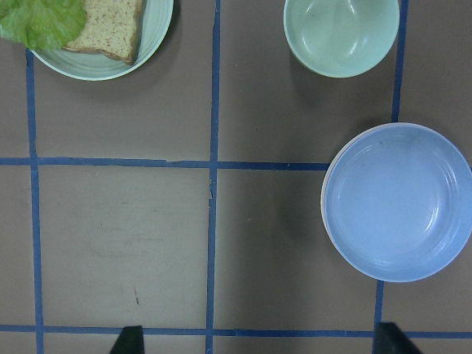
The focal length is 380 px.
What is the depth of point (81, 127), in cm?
50.2
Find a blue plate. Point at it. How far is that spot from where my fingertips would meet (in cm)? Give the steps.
Where the fingertips would meet: at (256, 332), depth ≈ 16.0 cm
Blue plate: at (399, 191), depth ≈ 51.4 cm
Forward = object depth - fingertip depth = 51.4 - 16.0 = 35.4 cm
Right of the fingertips ≈ 22.2 cm
Down from the fingertips ≈ -6.4 cm
Straight-line distance = √(forward² + right² + down²) = √(35.4² + 22.2² + (-6.4)²) = 42.3 cm
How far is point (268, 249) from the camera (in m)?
0.528
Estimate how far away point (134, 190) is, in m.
0.514
